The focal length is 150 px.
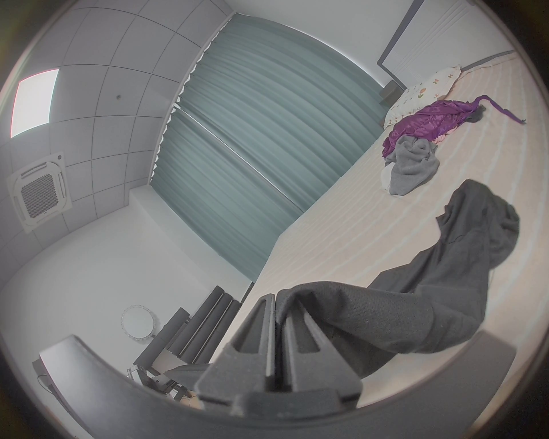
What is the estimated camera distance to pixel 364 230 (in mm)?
430

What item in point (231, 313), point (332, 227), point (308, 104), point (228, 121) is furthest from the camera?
point (231, 313)

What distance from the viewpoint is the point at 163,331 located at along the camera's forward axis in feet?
4.154

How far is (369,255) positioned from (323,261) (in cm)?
19.4

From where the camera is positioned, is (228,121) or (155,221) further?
(155,221)

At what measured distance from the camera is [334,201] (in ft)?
2.923

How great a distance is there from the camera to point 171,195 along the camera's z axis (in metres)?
2.335

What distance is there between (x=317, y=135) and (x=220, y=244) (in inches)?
84.97

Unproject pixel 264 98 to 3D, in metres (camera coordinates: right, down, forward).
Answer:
(-0.104, -1.372, 1.380)

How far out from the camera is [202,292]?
2.166m

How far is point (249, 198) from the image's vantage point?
1.944m

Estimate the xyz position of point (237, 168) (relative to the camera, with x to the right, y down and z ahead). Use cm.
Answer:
(-47.0, -65.5, 181.4)

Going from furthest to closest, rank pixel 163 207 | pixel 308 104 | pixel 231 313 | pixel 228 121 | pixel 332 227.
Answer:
1. pixel 163 207
2. pixel 231 313
3. pixel 228 121
4. pixel 308 104
5. pixel 332 227

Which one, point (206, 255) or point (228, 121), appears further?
point (206, 255)

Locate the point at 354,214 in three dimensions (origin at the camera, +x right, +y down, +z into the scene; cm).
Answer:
(32.6, -2.1, 55.9)

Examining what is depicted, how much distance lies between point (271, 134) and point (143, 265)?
2.662 meters

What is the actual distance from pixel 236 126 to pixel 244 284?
8.024ft

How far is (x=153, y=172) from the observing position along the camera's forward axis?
228.0cm

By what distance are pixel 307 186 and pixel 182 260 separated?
2243 mm

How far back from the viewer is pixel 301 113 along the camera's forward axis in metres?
1.368

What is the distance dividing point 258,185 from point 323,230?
1285mm

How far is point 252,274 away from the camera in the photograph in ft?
8.231
